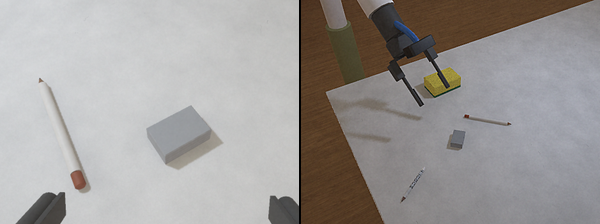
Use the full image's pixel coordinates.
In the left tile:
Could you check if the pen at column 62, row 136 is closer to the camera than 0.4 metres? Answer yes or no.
yes
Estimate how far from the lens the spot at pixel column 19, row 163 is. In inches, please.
8.6 inches
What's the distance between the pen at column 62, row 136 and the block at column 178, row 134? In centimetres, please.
9.1 centimetres
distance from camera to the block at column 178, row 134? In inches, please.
8.1 inches
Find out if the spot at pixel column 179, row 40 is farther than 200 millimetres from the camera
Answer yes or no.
yes
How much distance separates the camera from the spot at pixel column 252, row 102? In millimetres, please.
236 millimetres
